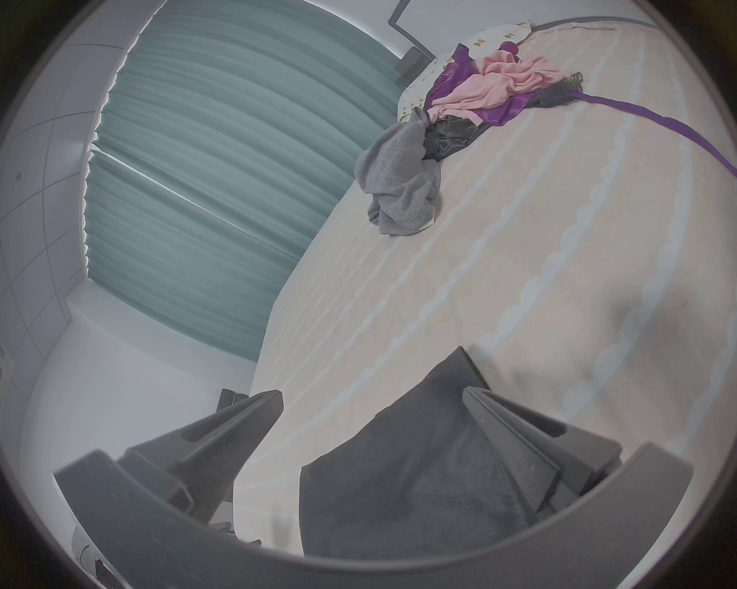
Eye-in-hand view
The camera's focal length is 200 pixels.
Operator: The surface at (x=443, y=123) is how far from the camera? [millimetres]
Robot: 296 mm
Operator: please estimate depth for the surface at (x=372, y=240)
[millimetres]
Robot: 420 mm
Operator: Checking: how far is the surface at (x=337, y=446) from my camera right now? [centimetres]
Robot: 22.4 cm
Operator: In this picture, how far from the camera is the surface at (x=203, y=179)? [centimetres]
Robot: 107.1 cm
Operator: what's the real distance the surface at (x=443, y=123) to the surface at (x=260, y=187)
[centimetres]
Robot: 139.1 cm
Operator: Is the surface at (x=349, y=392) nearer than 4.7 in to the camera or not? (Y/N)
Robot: N
